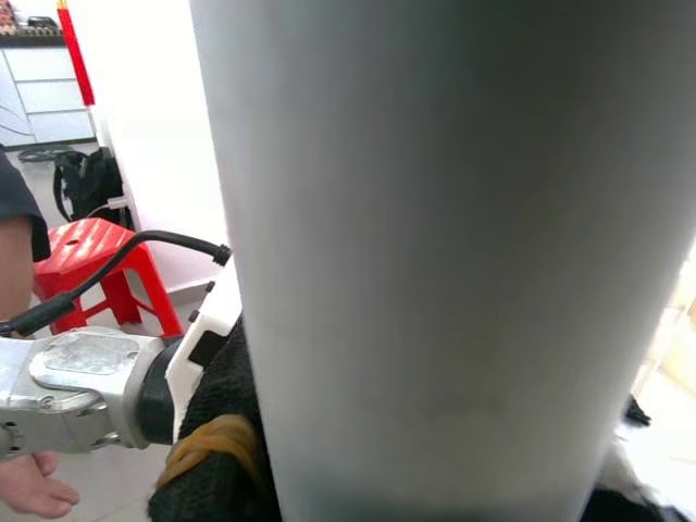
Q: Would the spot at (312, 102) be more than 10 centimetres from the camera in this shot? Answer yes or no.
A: No.
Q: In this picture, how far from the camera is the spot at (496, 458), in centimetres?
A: About 6 centimetres from the camera.
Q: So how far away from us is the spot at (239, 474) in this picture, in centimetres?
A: Roughly 6 centimetres.
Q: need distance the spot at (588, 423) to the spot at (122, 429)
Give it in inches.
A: Just about 9 inches.
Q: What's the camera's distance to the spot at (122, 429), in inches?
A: Roughly 8 inches.
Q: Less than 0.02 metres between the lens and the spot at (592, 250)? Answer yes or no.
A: No.
